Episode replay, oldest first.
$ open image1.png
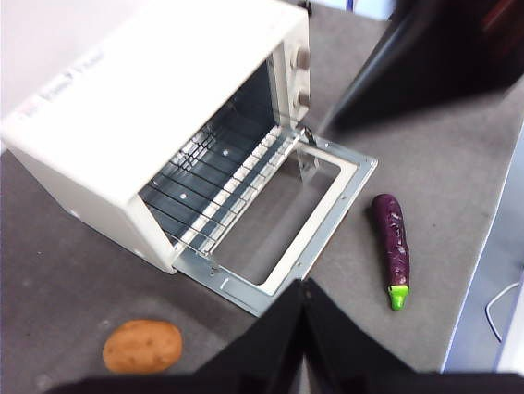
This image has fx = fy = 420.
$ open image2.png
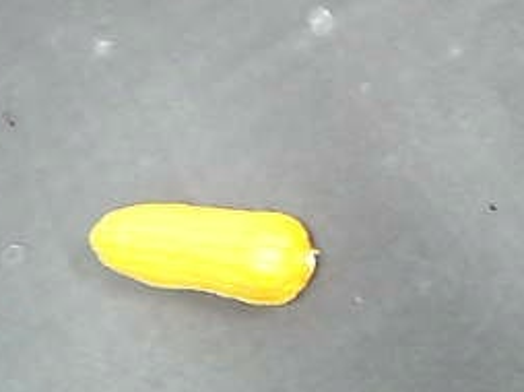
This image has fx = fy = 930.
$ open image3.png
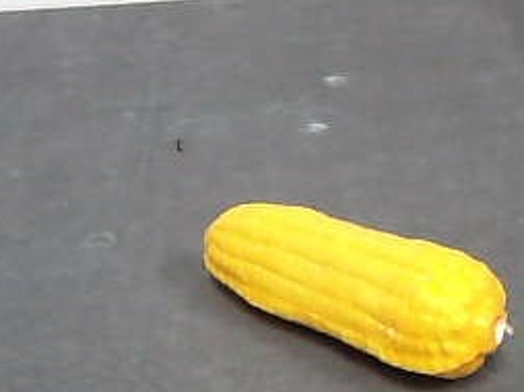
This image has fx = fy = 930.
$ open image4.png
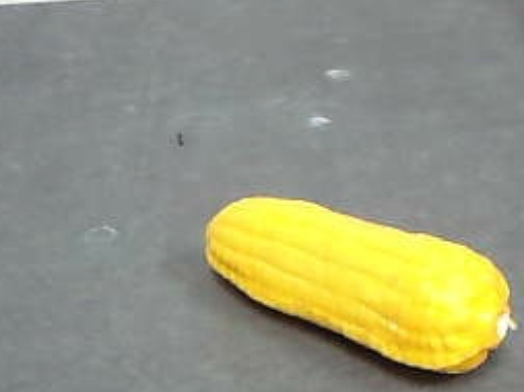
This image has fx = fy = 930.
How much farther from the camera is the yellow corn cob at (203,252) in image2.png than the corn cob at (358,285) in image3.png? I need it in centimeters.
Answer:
15.8 centimetres
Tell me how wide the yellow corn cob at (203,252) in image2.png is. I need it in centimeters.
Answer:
4.4 centimetres
